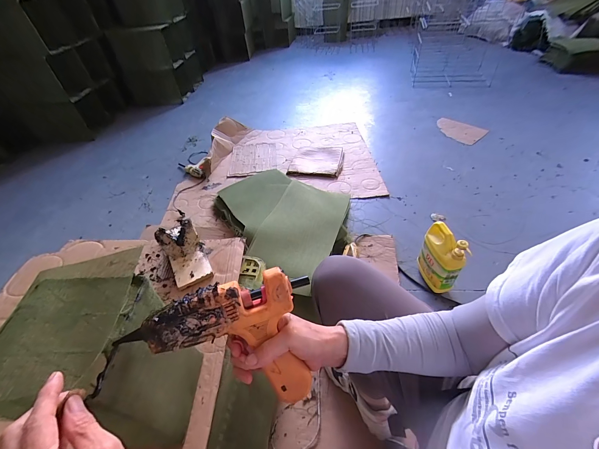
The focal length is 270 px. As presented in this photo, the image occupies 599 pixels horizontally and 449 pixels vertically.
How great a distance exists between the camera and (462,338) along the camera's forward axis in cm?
36.1

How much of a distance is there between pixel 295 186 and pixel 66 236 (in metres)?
1.052

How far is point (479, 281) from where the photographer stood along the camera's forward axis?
94.1 cm

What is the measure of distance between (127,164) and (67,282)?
159.8cm

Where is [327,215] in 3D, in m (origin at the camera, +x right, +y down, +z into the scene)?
(0.115, -0.035, 1.124)

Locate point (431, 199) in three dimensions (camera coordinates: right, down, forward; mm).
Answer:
(599, -113, 1252)

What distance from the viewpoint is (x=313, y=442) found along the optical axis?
2.217 ft

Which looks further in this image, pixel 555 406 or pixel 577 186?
pixel 577 186

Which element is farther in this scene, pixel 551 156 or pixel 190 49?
pixel 190 49

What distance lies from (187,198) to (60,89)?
48.75 inches

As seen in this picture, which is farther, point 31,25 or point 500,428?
point 31,25

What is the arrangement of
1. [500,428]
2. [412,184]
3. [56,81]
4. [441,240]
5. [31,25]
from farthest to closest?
[56,81] → [31,25] → [412,184] → [441,240] → [500,428]

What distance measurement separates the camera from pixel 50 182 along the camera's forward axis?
5.673ft

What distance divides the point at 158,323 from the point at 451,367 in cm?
37.6

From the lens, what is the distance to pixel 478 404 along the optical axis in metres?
0.290

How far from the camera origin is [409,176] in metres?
1.360

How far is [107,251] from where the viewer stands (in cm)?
70.9

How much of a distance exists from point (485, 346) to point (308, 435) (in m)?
0.551

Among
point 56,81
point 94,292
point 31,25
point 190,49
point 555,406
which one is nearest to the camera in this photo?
point 555,406

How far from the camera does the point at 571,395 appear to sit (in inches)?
7.95

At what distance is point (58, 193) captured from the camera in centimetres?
166.9

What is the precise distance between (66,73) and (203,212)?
142.4 centimetres

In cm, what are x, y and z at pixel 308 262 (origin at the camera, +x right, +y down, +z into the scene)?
(3.1, 13.5, 96.8)
